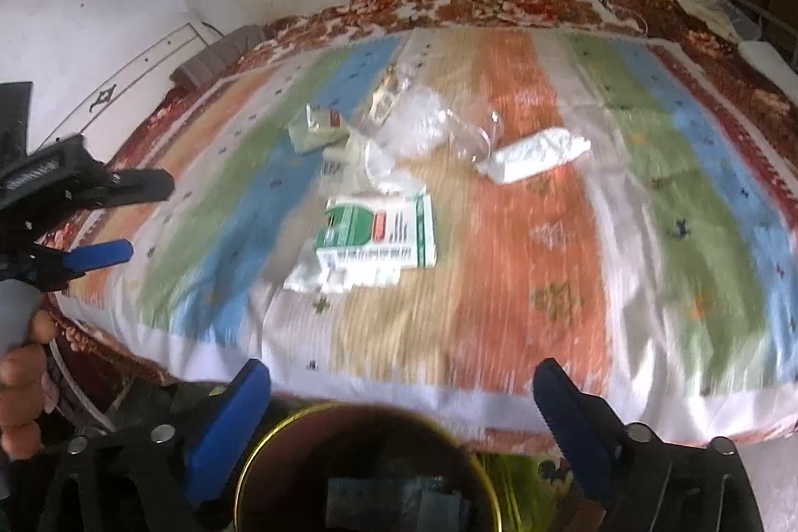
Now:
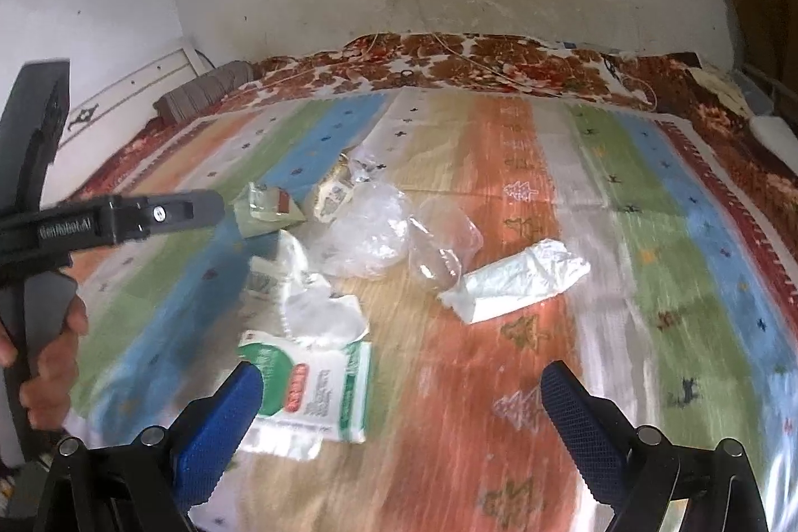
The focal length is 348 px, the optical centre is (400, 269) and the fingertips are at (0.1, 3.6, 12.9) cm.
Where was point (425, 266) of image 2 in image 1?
[462, 146]
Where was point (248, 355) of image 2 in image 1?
[335, 215]
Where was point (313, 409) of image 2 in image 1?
[395, 236]
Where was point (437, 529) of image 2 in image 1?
[502, 322]
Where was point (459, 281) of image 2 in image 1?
[489, 156]
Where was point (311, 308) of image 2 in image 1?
[381, 173]
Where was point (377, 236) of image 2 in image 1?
[423, 122]
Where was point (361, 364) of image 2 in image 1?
[426, 209]
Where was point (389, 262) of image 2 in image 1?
[434, 143]
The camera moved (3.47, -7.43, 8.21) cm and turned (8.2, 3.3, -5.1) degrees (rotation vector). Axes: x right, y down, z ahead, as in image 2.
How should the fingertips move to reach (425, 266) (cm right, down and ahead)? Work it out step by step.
Match in image 1: (462, 146)
Lens distortion: too large to triangulate
Estimated depth ≈ 30.3 cm
Right of the camera = (x - centre x) × depth / focal length = (425 - 400) × 30.3 / 348 = 2.2 cm
Down from the camera = (y - centre y) × depth / focal length = (266 - 269) × 30.3 / 348 = -0.3 cm
Offset = (right, down, depth) - fingertips = (2.2, -0.3, 30.3) - (0.1, 3.6, 12.9) = (2.1, -3.9, 17.4) cm
Between the fingers? no
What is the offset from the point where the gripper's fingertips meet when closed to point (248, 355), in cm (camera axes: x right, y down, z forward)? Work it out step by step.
Match in image 1: (335, 215)
Lens distortion: too large to triangulate
Estimated depth ≈ 22.8 cm
Right of the camera ≈ -10.9 cm
Down from the camera ≈ 6.2 cm
Offset = (right, down, depth) - fingertips = (-10.9, 6.2, 22.8) - (0.1, 3.6, 12.9) = (-11.0, 2.6, 9.9) cm
Between the fingers? no
